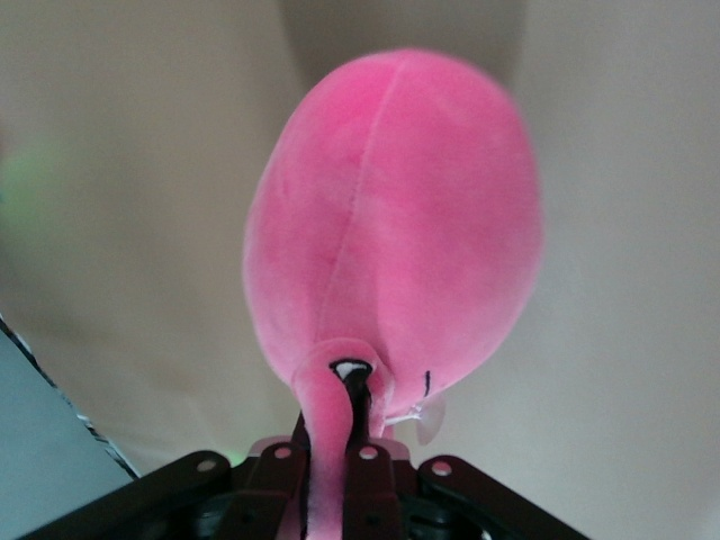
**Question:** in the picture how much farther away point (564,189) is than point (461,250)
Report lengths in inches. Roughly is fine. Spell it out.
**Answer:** five inches

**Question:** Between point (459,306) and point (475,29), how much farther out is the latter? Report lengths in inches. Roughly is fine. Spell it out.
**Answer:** three inches

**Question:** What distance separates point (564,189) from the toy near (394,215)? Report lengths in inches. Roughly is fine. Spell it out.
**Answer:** eight inches

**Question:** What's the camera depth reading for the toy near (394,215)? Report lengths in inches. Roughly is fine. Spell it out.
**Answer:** seven inches

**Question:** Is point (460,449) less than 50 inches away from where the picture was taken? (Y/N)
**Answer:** Y

